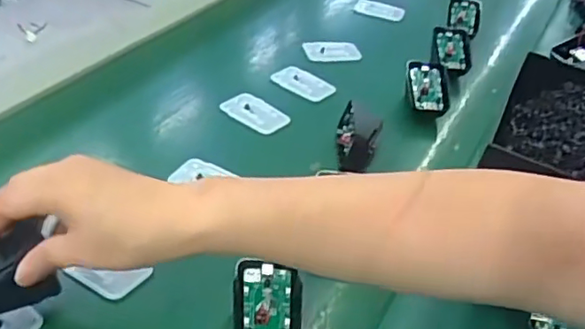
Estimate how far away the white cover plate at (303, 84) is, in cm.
65.9
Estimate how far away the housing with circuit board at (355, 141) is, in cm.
56.0
